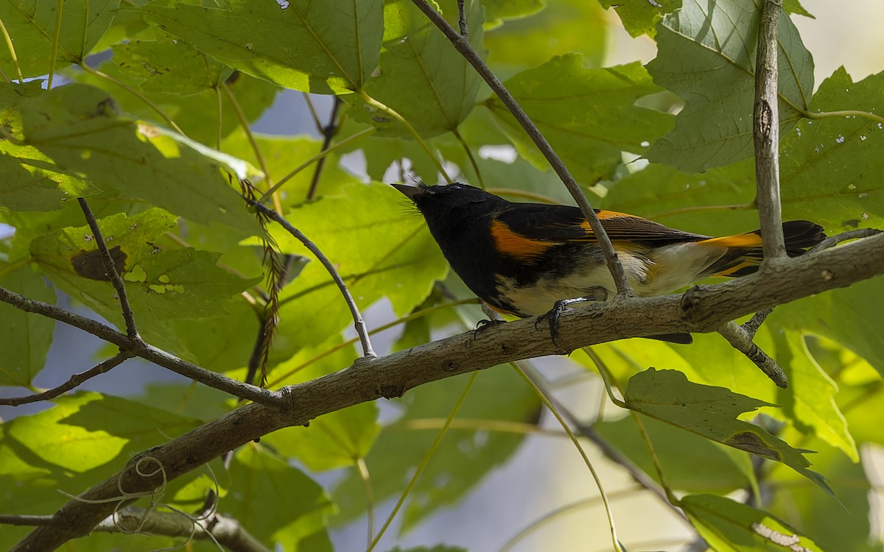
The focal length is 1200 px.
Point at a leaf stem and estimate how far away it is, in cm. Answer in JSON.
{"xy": [252, 144], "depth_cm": 42.1}
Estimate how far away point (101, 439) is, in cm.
36.8
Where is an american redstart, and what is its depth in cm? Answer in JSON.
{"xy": [573, 253], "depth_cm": 40.0}
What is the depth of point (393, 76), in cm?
36.7
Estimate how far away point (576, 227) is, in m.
0.403
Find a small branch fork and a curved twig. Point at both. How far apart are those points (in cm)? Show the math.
Small branch fork: at (328, 268), depth: about 34.6 cm
Curved twig: at (110, 270), depth: about 30.0 cm
Offset across the image: about 5.0 cm
Depth offset = 34.6 - 30.0 = 4.6 cm
Distance = sqrt(offset across the image^2 + depth offset^2) = sqrt(5.0^2 + 4.6^2) = 6.8 cm
